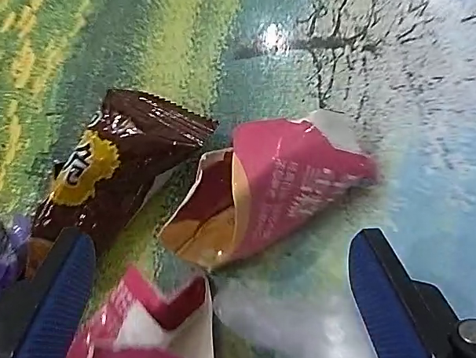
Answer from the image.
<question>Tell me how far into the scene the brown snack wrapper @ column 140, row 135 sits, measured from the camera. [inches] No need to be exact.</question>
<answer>Approx. 7 in.</answer>
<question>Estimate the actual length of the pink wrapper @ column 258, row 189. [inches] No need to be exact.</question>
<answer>Approx. 3 in.</answer>
